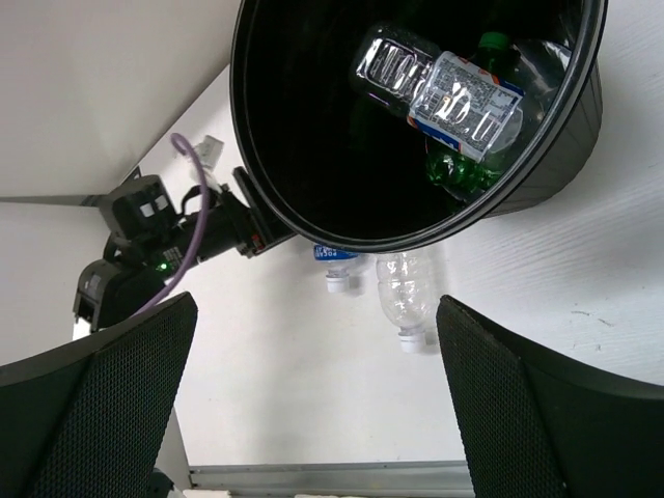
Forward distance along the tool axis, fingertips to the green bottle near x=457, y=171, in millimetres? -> Roughly 246 millimetres ahead of the tips.
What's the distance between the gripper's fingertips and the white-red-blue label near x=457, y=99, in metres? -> The fingertips are 0.243 metres from the white-red-blue label near x=457, y=99.
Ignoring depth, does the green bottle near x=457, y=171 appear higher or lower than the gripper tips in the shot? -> The green bottle near x=457, y=171 is higher in the shot.
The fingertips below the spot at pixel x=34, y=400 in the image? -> No.
